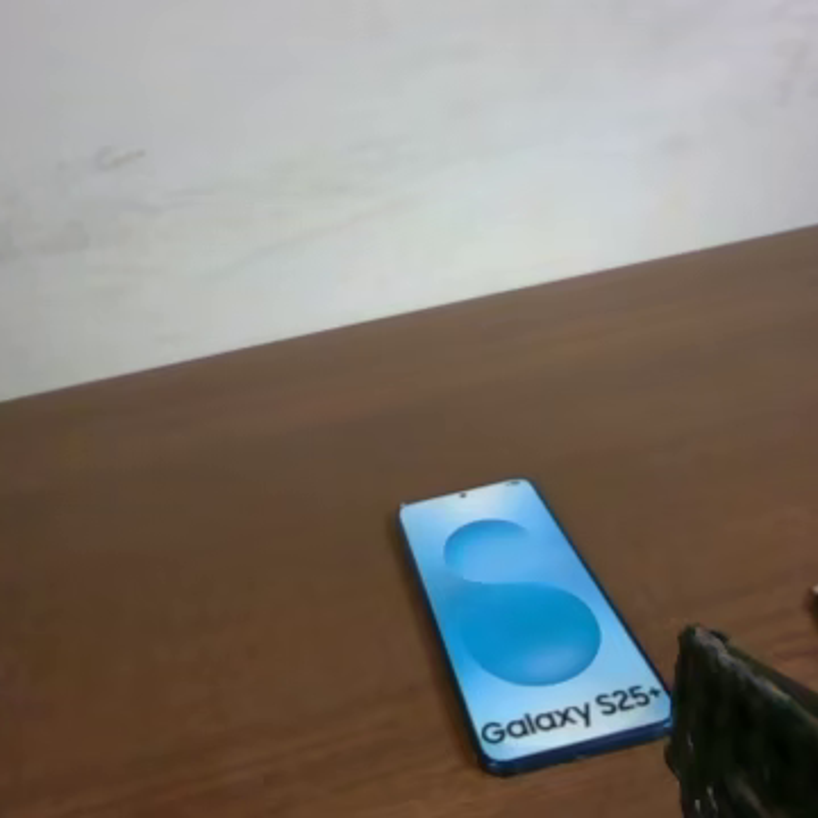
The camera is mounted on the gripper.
The real-world width of the phone is close to 0.073 metres.
